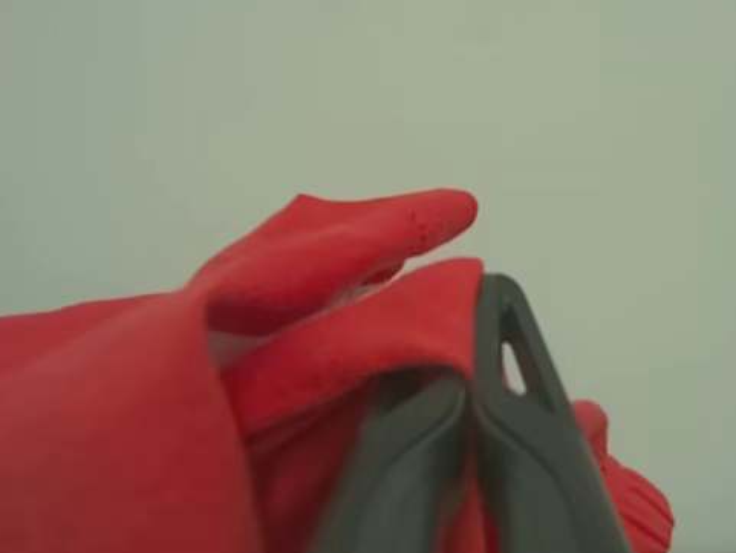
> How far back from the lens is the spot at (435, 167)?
approximately 45.5 centimeters
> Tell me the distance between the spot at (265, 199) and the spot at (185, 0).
approximately 11.4 centimeters
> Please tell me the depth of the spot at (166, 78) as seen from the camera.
approximately 43.9 centimeters
